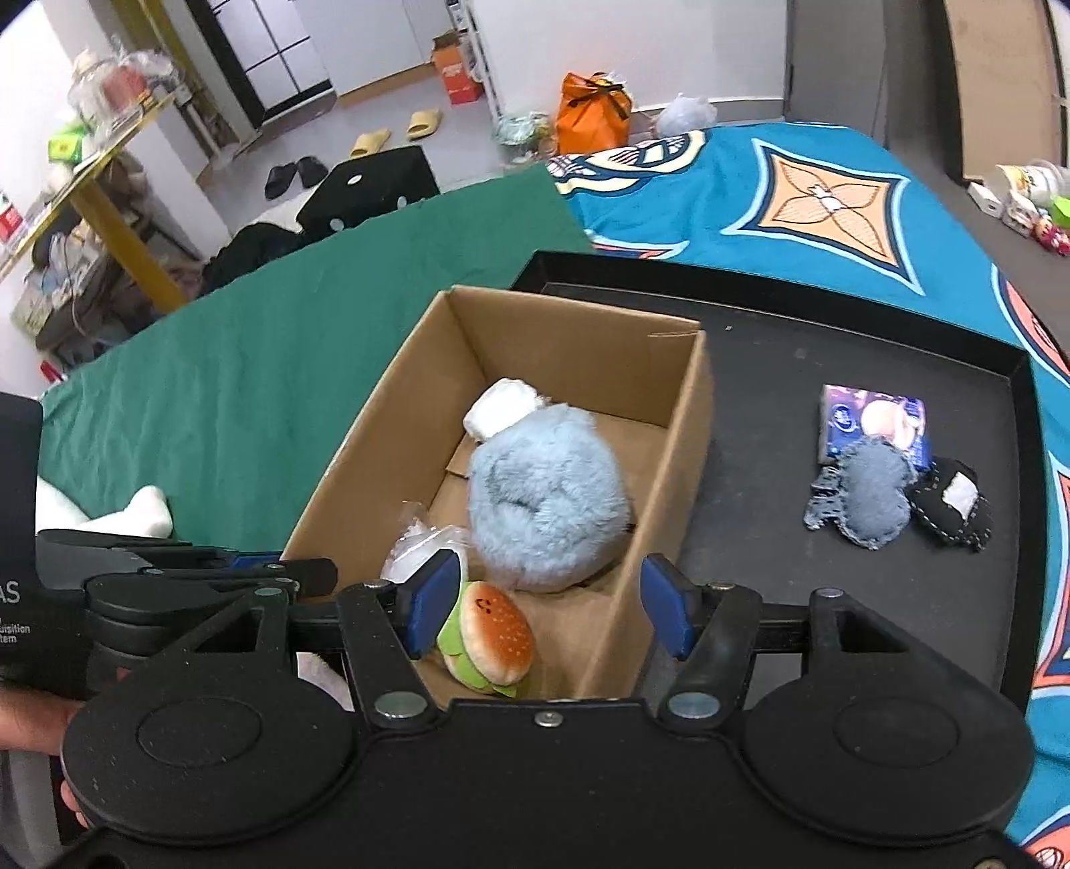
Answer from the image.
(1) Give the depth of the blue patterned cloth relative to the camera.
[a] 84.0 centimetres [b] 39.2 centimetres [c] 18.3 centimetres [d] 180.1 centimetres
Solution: [b]
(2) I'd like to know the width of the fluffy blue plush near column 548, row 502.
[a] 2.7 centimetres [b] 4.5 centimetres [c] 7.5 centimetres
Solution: [c]
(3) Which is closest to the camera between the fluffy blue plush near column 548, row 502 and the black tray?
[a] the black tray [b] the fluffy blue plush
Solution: [b]
